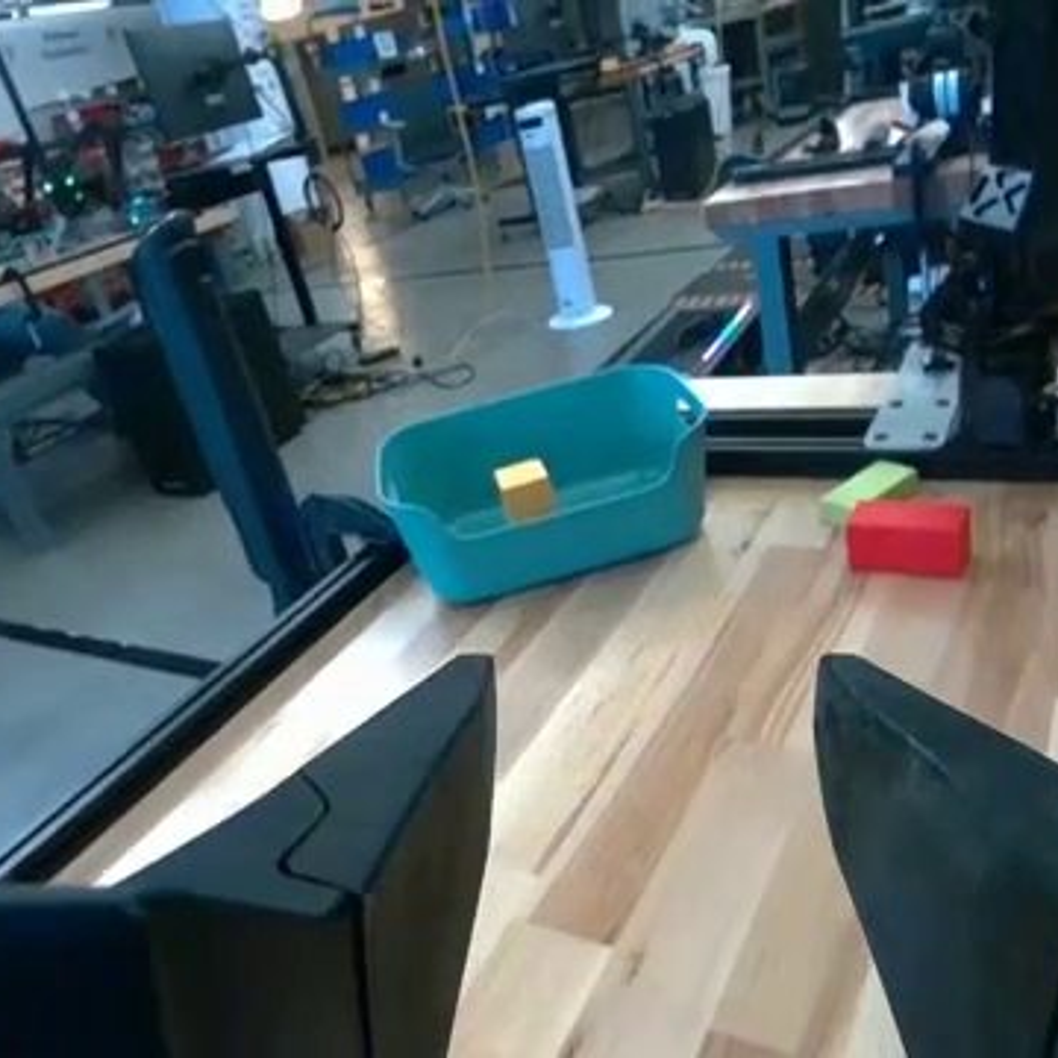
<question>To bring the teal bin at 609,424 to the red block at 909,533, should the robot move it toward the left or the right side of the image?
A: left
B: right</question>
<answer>B: right</answer>
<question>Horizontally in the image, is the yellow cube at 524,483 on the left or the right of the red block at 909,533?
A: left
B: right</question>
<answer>A: left</answer>
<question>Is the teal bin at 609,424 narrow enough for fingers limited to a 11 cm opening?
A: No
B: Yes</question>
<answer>A: No</answer>
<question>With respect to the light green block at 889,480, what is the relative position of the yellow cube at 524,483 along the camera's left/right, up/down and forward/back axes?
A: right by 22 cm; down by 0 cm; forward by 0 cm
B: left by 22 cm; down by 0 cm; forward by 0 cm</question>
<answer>B: left by 22 cm; down by 0 cm; forward by 0 cm</answer>
